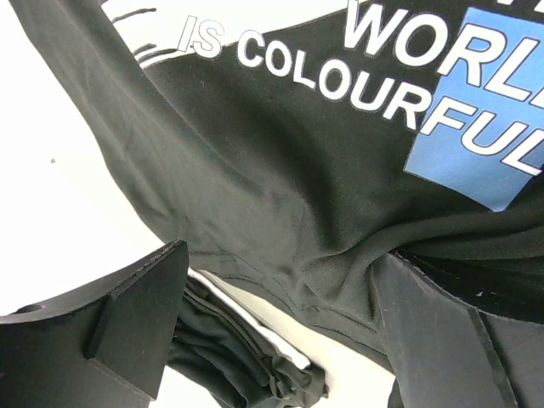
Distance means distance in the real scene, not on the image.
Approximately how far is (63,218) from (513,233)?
0.42 meters

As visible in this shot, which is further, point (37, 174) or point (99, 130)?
point (37, 174)

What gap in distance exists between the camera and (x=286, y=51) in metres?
0.11

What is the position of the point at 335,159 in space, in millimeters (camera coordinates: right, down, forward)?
(22, -17, 125)

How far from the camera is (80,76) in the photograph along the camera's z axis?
228mm

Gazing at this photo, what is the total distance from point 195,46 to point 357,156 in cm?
7.2

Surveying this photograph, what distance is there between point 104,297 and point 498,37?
0.11 m

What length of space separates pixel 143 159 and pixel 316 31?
0.19m

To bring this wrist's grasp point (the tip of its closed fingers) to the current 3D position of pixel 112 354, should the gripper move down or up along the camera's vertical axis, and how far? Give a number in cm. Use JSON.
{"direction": "down", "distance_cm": 1.9}

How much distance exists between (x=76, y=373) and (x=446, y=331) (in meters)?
0.08

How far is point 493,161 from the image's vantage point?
3.56 inches

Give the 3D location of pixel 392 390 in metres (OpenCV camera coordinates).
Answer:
(0.082, 0.131, 0.232)

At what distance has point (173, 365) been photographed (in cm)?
32.4

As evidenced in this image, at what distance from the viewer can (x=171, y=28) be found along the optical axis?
0.12 m

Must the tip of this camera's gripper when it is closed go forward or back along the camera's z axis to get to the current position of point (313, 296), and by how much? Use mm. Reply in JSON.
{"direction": "forward", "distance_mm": 68}

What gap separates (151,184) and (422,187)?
0.21m

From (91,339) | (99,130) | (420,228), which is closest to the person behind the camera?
(91,339)

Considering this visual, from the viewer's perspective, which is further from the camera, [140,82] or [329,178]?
[140,82]

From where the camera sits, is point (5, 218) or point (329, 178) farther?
point (5, 218)

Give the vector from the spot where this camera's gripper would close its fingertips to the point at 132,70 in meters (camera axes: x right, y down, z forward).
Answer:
(-0.078, -0.091, 0.027)

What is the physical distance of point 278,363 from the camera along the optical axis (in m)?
0.33

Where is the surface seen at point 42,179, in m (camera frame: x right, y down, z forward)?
(-0.240, -0.025, 0.336)

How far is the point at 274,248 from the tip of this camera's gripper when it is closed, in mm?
69

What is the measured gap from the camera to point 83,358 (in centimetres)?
7.1

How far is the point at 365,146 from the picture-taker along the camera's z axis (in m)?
0.11

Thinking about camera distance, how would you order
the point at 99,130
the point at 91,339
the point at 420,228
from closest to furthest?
the point at 91,339
the point at 420,228
the point at 99,130

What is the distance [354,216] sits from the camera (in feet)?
0.44
